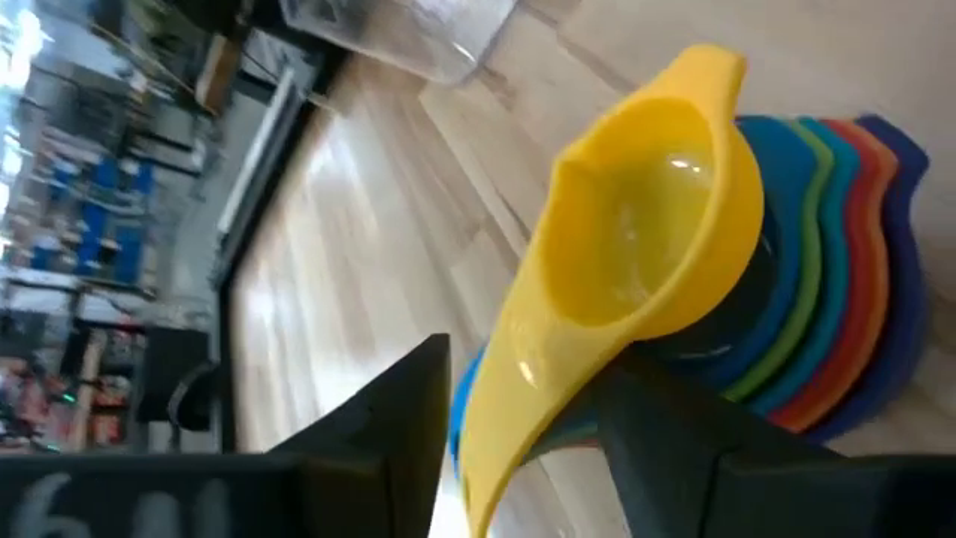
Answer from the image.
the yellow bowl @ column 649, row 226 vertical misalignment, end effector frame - up: 2.8 centimeters
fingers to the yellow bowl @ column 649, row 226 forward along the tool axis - 1.1 centimeters
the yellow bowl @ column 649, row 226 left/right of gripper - right
